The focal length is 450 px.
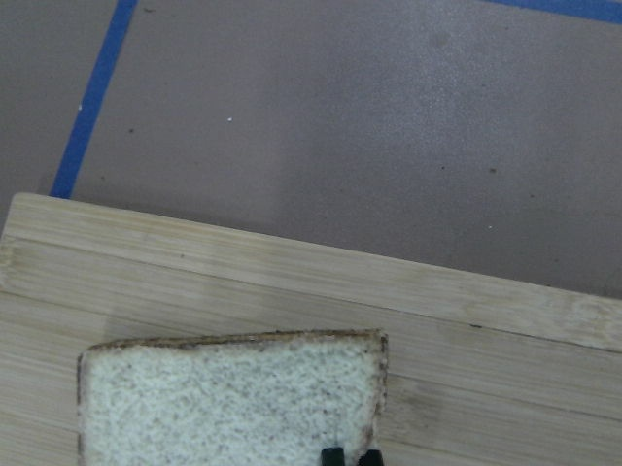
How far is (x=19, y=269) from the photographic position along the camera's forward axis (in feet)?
0.611

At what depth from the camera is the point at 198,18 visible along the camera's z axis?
0.215 metres

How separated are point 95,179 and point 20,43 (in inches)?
3.32

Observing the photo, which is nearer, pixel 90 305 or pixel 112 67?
pixel 90 305

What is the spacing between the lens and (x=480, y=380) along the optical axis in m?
0.162

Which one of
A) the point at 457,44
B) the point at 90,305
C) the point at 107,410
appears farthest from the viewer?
the point at 457,44

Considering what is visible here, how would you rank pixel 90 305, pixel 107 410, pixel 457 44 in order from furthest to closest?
1. pixel 457 44
2. pixel 90 305
3. pixel 107 410

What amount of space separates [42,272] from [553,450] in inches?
8.15

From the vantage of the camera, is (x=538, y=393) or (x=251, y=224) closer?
(x=538, y=393)

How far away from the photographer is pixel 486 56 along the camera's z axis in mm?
200

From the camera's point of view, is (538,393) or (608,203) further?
(608,203)

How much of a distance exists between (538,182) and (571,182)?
0.013 metres

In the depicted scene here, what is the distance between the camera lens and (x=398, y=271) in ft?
0.561

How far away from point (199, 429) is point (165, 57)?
166mm

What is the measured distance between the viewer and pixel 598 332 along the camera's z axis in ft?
0.525

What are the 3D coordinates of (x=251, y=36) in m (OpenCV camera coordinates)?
(-0.028, -0.092, 0.212)

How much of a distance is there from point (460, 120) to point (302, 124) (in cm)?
7.0

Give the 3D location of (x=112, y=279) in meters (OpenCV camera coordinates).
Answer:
(-0.081, 0.019, 0.182)

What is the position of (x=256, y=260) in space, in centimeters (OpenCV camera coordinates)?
(-2.2, 1.2, 17.7)

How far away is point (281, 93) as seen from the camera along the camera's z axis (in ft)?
0.676

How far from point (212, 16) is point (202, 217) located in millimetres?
98

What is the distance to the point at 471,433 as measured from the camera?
0.524 feet

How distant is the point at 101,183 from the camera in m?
0.207
